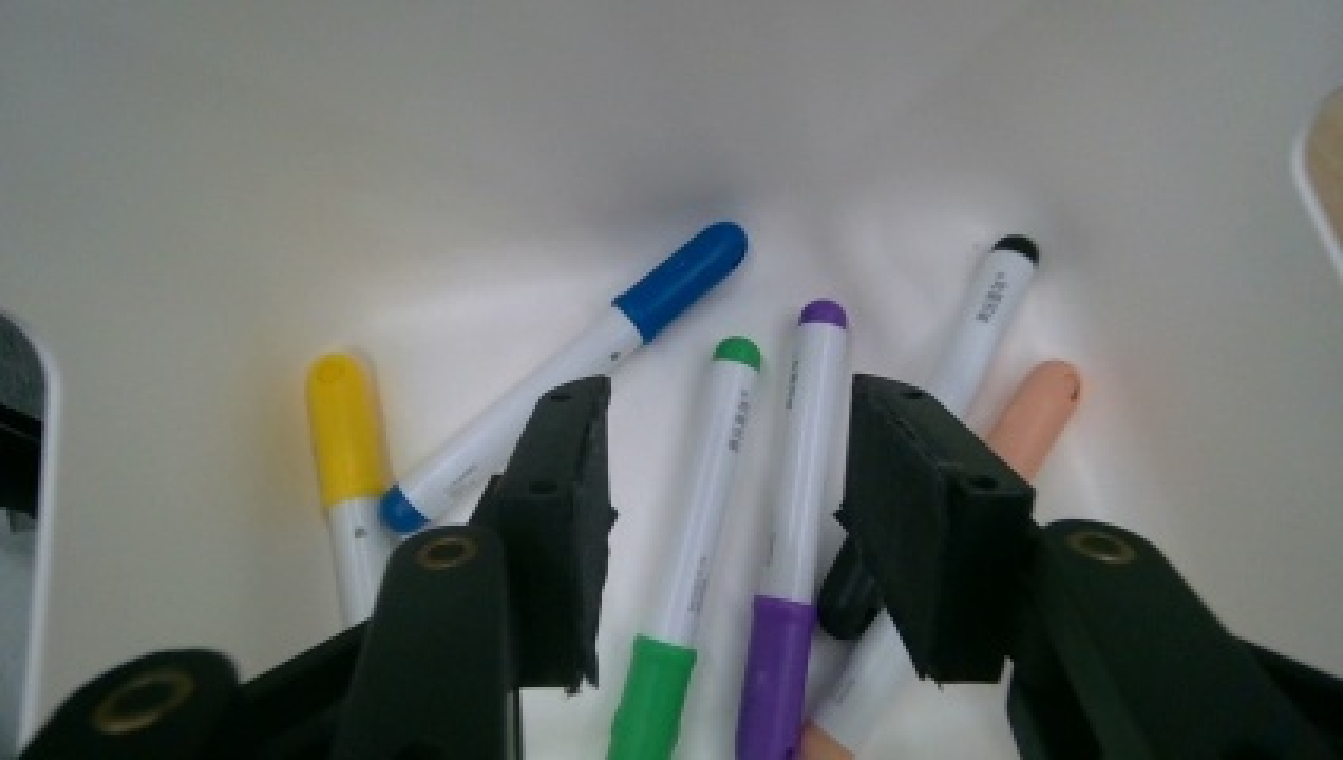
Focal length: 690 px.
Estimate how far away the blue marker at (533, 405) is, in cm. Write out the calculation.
Actual span ≈ 13.4 cm
Opposite edges: (389, 526), (744, 230)
Span in the image = √((744 − 389)² + (526 − 230)²) = 462 px
Depth = focal length × actual span / span in the image = 690 × 13.4 / 462 = 20.0 cm
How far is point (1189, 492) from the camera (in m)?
0.18
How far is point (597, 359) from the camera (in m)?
0.20
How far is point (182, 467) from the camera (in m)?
0.16
